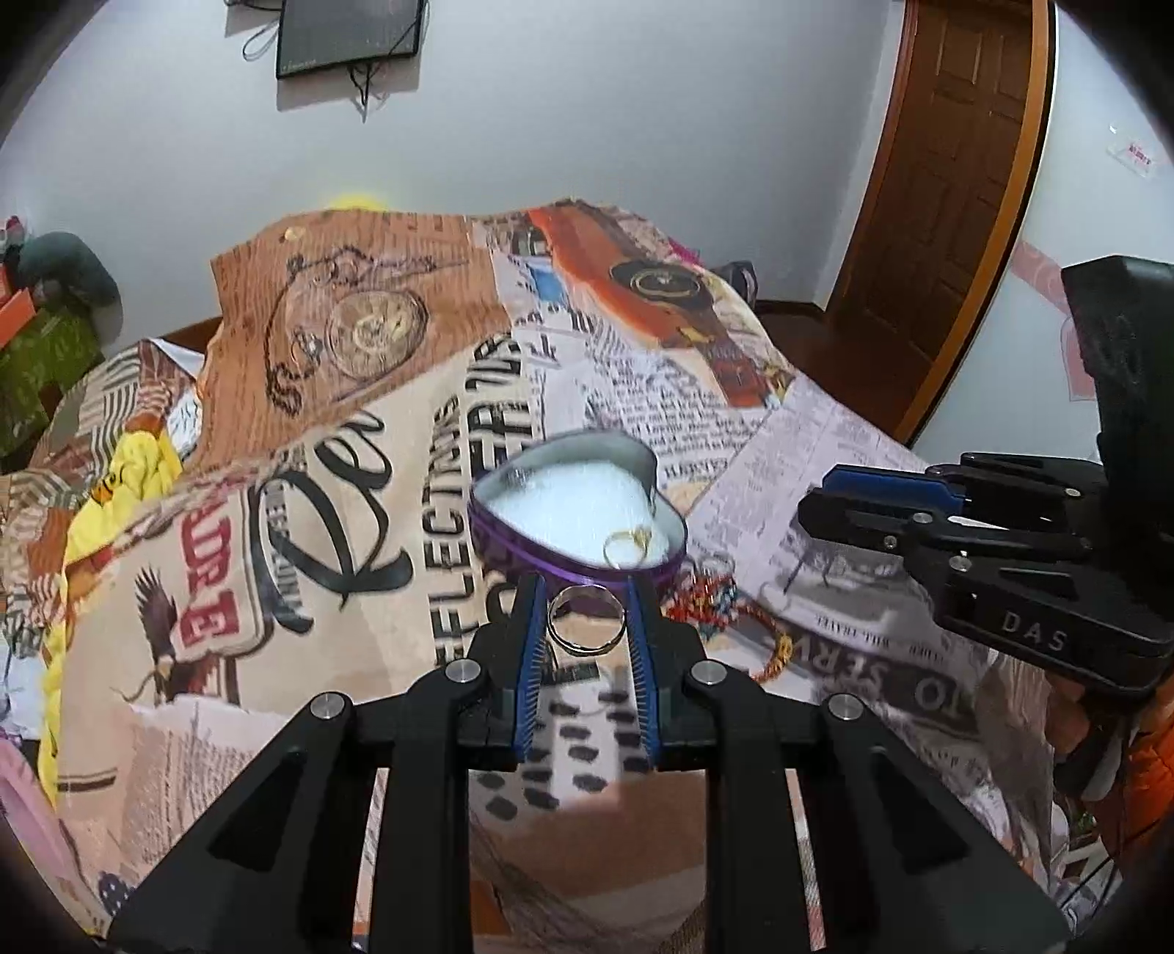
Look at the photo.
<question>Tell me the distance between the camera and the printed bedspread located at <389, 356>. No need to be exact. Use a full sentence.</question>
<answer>The printed bedspread located at <389, 356> appears at a camera distance of 47 cm.</answer>
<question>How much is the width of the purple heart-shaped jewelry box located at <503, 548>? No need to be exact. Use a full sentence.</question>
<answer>The purple heart-shaped jewelry box located at <503, 548> has a width of 10 cm.</answer>
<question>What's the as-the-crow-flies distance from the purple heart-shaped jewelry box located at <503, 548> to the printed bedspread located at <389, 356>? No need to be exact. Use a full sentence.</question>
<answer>From the purple heart-shaped jewelry box located at <503, 548> to the printed bedspread located at <389, 356> it is 37 cm.</answer>
